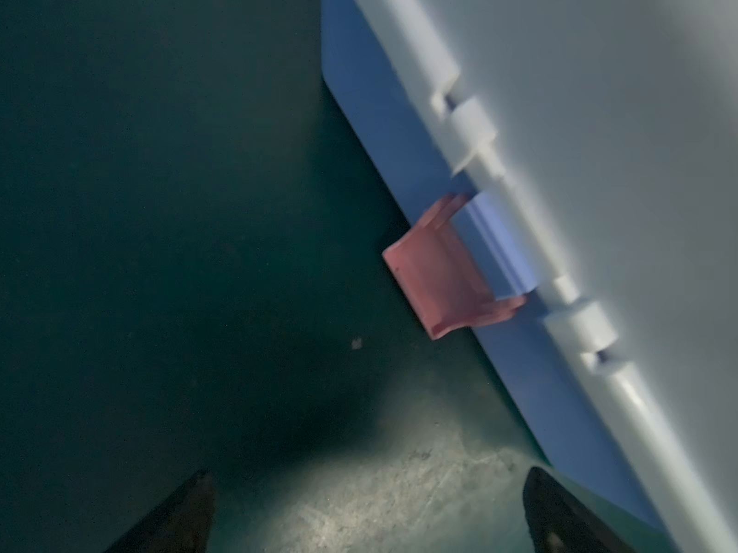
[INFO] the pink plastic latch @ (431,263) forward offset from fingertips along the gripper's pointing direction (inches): 2.7
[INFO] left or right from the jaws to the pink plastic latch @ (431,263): right
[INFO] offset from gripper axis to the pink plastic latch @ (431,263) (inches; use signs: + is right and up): (1.2, 1.5)
